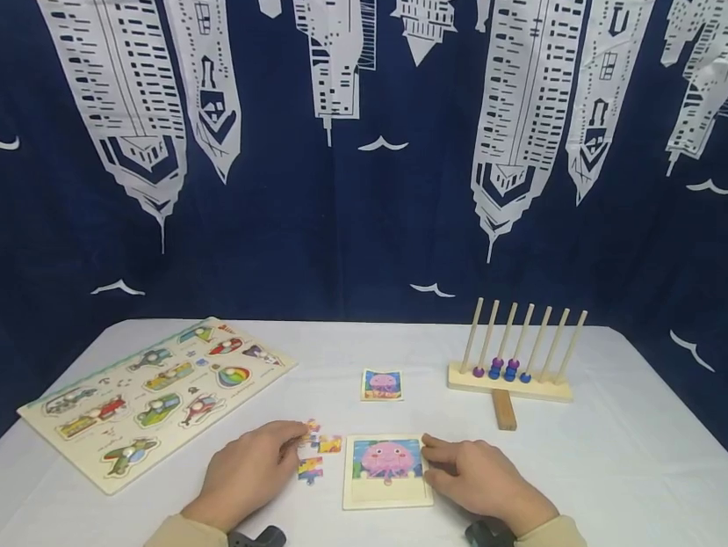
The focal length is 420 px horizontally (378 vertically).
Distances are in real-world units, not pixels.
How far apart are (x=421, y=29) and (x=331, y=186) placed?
11.07 inches

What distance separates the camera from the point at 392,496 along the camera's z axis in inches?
20.56

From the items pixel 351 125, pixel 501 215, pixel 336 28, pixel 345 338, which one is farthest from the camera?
pixel 345 338

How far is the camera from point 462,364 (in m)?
0.704

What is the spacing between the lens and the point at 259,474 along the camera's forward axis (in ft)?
1.622

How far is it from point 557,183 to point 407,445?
1.644 ft

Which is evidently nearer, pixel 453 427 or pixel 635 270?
pixel 453 427

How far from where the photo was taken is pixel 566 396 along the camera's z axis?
658 millimetres

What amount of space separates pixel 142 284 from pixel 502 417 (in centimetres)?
65.4

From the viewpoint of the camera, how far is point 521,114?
23.08 inches

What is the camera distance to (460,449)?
49.6 centimetres

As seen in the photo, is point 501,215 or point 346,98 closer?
point 346,98

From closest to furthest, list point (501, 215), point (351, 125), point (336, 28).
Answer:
point (336, 28)
point (351, 125)
point (501, 215)

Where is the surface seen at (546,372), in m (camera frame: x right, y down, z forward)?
(0.308, 0.186, 0.676)

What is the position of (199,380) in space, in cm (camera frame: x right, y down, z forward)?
(-24.9, 18.4, 69.6)

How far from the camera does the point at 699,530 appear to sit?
47.0 cm

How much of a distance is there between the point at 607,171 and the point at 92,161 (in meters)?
0.798

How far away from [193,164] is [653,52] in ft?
2.309

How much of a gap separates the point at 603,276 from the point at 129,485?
2.647 feet

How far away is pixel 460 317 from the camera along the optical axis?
2.813 ft

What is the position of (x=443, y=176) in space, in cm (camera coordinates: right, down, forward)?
(13.3, -18.0, 68.3)

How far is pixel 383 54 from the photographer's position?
575 millimetres
